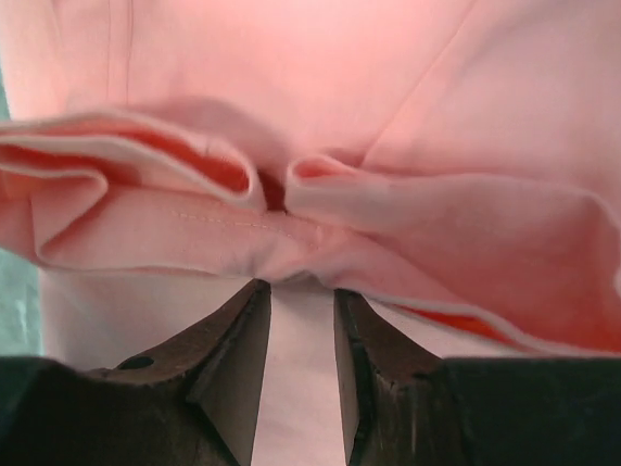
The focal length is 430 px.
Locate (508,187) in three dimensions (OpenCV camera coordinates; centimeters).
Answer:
(5.4, -1.2, 11.5)

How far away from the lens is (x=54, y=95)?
0.506 feet

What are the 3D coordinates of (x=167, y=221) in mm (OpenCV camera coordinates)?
(-48, -4, 145)

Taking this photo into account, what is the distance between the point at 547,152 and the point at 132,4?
0.13 meters

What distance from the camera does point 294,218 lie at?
138 millimetres

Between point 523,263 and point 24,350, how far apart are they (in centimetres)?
27.1

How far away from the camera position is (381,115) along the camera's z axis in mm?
121

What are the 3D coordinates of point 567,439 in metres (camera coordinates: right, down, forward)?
(0.018, 0.015, 0.030)

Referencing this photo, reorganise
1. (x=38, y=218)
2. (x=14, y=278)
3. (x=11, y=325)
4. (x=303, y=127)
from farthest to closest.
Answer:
(x=11, y=325), (x=14, y=278), (x=38, y=218), (x=303, y=127)

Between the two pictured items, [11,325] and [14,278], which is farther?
[11,325]

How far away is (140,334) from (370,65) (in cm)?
14.8

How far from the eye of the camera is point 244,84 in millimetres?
129

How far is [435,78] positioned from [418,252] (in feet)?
0.17

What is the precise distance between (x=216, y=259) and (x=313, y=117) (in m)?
0.06

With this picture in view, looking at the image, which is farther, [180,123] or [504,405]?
[180,123]

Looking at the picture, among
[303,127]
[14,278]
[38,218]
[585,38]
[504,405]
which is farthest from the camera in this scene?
[14,278]

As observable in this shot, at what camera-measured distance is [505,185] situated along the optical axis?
0.12 metres

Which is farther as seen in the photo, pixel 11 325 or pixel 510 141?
pixel 11 325

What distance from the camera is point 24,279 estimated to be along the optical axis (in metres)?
0.22

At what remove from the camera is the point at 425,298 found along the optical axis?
131 mm

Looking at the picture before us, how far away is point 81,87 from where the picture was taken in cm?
15.1

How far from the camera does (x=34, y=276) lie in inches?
8.54

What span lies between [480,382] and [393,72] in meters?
0.10
